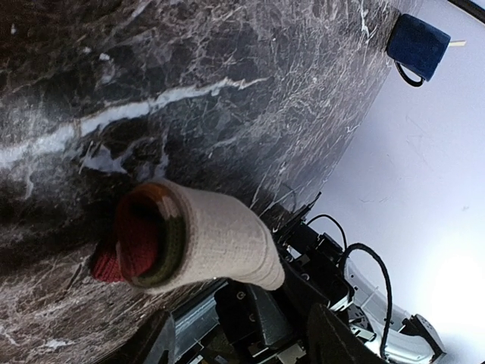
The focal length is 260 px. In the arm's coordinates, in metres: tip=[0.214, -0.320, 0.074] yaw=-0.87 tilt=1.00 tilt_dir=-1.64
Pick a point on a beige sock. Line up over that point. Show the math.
Beige sock: at (229, 243)
Going straight down, the gripper lands at: (138, 224)
Gap right in the picture ≈ 0.017 m
Gap up in the picture ≈ 0.022 m, after correcting for the viewing angle (in raw pixels, the point is below the landing spot)
Picture right, in the arm's axes = (cos(yaw), sin(yaw)) = (cos(-0.87), sin(-0.87)) = (0.645, -0.764)
Picture up, in the arm's axes = (-sin(yaw), cos(yaw)) = (0.764, 0.645)
Move = gap right * picture right + gap up * picture up = 0.017 * (0.645, -0.764) + 0.022 * (0.764, 0.645) = (0.028, 0.001) m
Target = tip + move = (0.214, -0.320) + (0.028, 0.001) = (0.242, -0.319) m
Length of the move = sqrt(0.028^2 + 0.001^2) = 0.028 m
Lined up before moving (within 0.02 m)? 0.028 >= 0.02, so no
